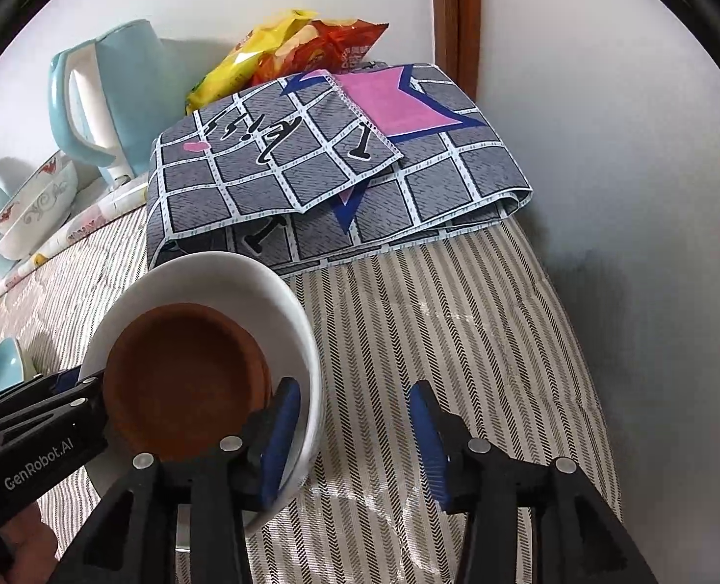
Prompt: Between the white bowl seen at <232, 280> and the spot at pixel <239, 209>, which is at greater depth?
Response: The spot at pixel <239, 209>, by depth.

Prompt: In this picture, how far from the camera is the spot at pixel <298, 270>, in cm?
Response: The spot at pixel <298, 270> sits about 18.5 cm away.

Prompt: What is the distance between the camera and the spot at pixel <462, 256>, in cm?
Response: Maybe 18.3 cm.

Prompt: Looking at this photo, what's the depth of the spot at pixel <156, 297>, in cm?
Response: That's 12.2 cm.

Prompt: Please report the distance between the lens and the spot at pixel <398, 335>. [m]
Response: I'd say 0.159 m.

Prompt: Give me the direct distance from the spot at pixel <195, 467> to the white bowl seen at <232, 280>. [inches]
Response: Estimated: 3.2 in.

